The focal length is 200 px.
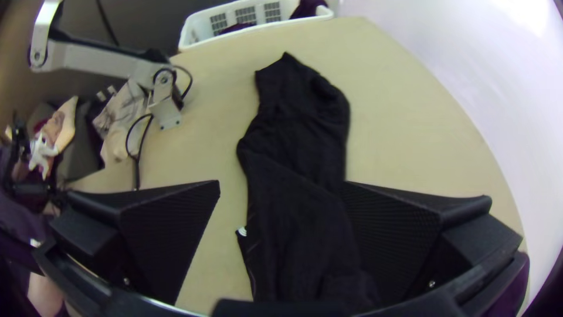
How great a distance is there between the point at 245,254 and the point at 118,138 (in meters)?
0.39

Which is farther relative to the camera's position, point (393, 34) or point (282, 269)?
point (393, 34)

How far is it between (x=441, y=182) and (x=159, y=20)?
169.6 cm

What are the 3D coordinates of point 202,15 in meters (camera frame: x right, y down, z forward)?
(-0.379, -0.565, 0.782)

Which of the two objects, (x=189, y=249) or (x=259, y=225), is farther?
(x=259, y=225)

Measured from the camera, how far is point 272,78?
16.97 inches

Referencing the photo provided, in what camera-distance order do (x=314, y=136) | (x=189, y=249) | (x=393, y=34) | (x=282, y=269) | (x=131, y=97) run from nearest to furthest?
(x=189, y=249) < (x=282, y=269) < (x=314, y=136) < (x=131, y=97) < (x=393, y=34)

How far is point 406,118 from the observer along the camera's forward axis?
0.36m

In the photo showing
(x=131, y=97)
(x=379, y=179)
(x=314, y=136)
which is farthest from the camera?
(x=131, y=97)

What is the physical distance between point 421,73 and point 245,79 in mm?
471

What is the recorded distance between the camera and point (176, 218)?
6.5 cm

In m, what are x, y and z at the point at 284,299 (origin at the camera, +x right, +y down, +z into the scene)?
(0.004, 0.215, 0.199)

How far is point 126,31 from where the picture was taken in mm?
1024

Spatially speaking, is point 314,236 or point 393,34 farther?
point 393,34

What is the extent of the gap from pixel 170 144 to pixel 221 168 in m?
0.13

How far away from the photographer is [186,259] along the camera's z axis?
67 mm

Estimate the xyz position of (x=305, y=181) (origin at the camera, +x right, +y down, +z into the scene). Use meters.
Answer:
(0.036, 0.071, 0.301)

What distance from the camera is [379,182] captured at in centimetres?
29.0

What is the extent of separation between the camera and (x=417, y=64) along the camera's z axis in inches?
18.05

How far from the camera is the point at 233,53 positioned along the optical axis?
514 millimetres

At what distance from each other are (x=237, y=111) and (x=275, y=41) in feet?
0.88

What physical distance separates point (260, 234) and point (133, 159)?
30.5 cm

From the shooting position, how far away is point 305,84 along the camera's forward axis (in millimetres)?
417
